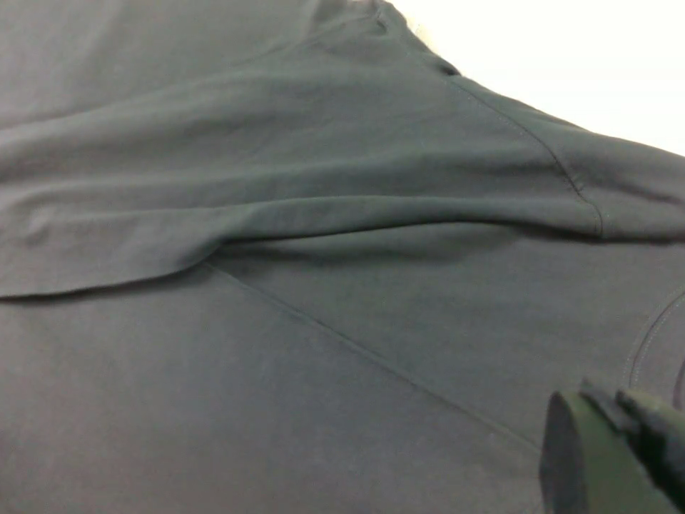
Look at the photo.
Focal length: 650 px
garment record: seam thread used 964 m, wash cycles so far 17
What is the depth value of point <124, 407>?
Approx. 350 mm.
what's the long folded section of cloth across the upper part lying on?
more of the same dark cloth
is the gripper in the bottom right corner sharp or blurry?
The gripper is blurry.
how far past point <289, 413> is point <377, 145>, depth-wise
Approx. 73 mm.
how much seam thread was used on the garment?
The garment used 964 m of seam thread.
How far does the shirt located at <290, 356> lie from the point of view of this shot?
Approx. 355 mm.
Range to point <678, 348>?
Approx. 335 mm.
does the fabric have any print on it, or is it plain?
It looks plain, with no print, just visible seams and folds.
